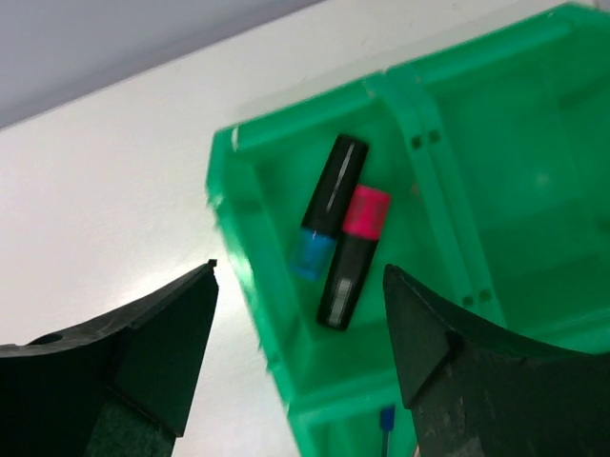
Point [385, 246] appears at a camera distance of 0.273 m.
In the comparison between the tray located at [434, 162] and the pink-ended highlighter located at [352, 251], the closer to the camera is the tray.
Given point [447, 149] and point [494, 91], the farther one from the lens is point [494, 91].
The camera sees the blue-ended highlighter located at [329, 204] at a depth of 0.257 m.
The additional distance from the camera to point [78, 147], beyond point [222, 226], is 0.086 m.
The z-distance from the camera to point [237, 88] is 0.280 m.
